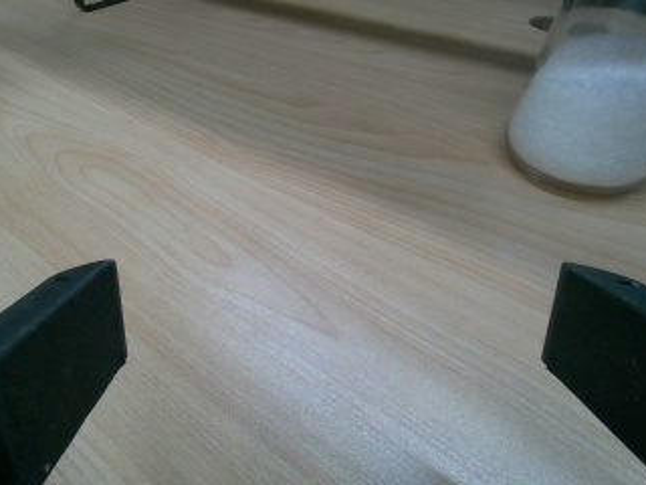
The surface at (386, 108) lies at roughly 35.4 cm from the camera.
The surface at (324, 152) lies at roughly 30.3 cm from the camera.
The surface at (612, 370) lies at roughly 8.4 cm from the camera.
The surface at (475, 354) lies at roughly 18.8 cm from the camera.
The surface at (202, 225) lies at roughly 24.3 cm from the camera.
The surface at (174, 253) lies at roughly 22.5 cm from the camera.
